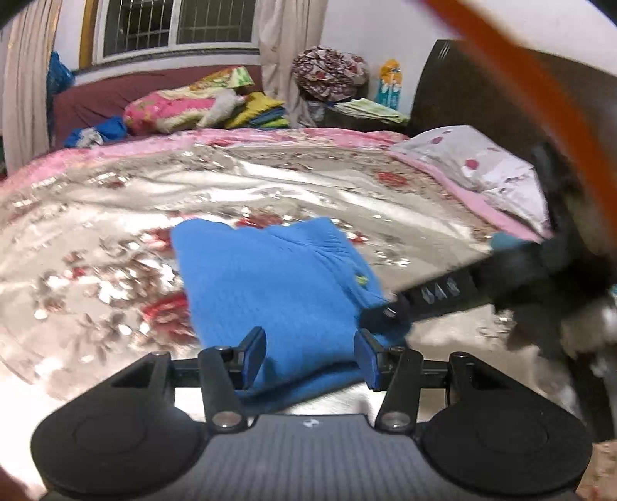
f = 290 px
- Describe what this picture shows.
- A black gripper is in front of a folded blue piece of fabric on a bed with a shiny floral cover, with piled clothes, a pillow and a window beyond.
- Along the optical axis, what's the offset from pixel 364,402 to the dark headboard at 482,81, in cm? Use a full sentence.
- The distance from the camera to the dark headboard at 482,81 exceeds that to pixel 364,402 by 67.9 centimeters.
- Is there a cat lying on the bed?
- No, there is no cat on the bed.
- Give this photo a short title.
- Gripper Facing Folded Blue Cloth on a Bed
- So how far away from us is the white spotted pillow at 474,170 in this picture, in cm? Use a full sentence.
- The z-distance from the camera to the white spotted pillow at 474,170 is 66.3 centimeters.
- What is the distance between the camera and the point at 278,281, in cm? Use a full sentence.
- Seen from the camera, the point at 278,281 lies at a depth of 22.7 centimeters.
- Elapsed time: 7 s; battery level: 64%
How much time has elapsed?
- 7 s
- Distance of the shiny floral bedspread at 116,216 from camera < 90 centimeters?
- yes
